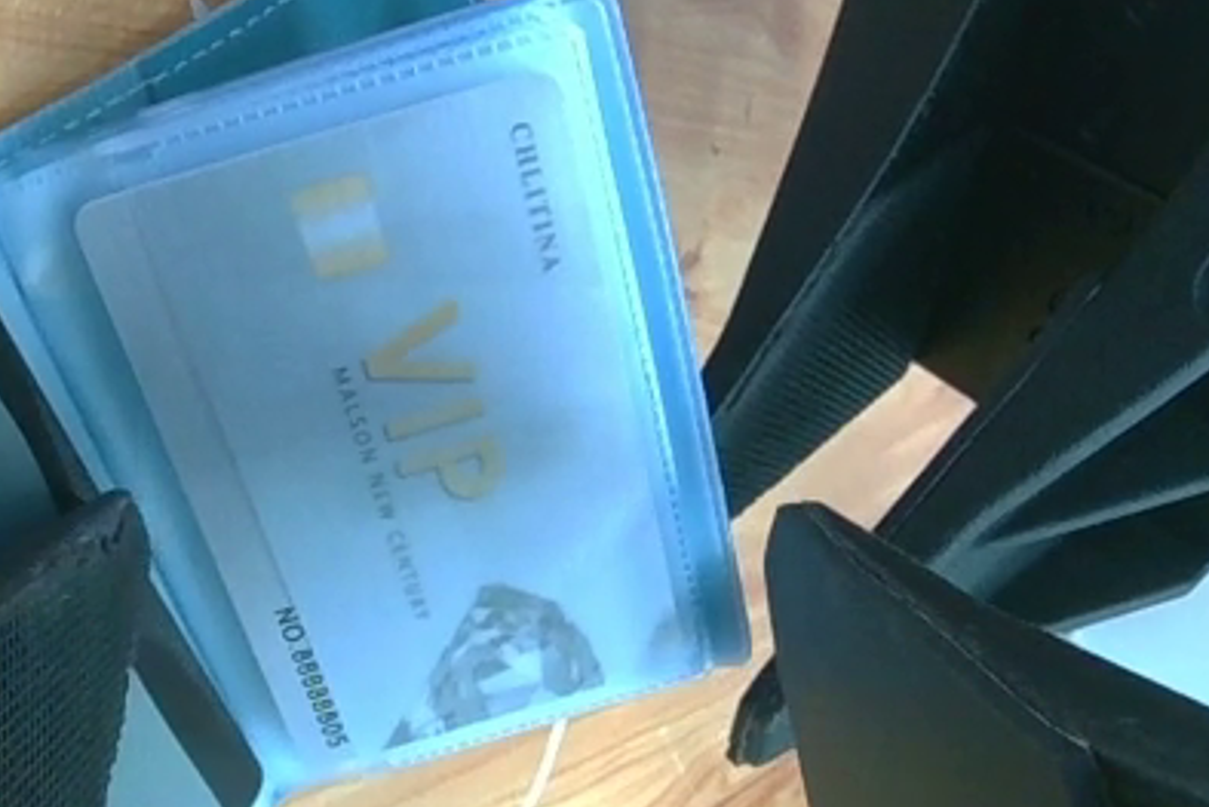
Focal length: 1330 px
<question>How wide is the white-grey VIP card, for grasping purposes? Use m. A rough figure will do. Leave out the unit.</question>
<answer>0.06</answer>
